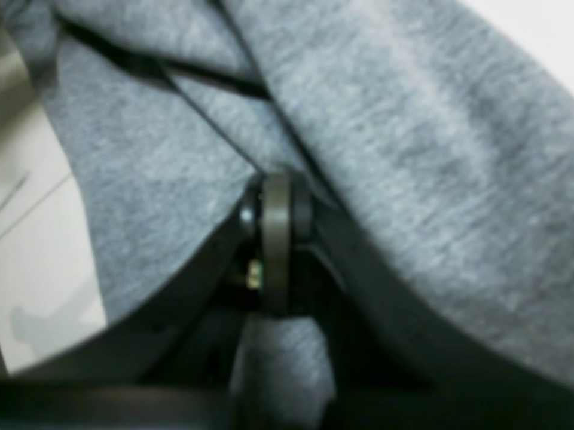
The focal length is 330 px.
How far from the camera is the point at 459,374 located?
50 millimetres

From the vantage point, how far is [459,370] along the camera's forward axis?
5.0 centimetres

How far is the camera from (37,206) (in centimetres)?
14.8

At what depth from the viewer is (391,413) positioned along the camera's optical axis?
3.8 centimetres

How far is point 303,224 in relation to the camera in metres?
0.091

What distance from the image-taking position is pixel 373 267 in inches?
2.95

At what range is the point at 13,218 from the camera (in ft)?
0.498

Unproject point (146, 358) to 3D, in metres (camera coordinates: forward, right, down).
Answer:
(0.049, -0.021, 0.022)

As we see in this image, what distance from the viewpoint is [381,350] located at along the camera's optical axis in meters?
0.058

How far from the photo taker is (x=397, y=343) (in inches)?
2.18
